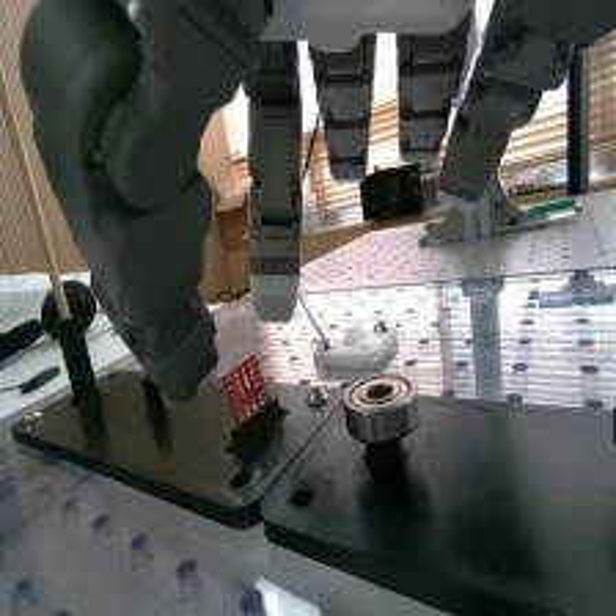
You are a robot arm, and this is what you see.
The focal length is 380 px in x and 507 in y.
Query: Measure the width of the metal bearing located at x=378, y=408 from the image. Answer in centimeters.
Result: 2.1 cm
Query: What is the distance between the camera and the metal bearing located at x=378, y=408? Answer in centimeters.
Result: 11.1 cm
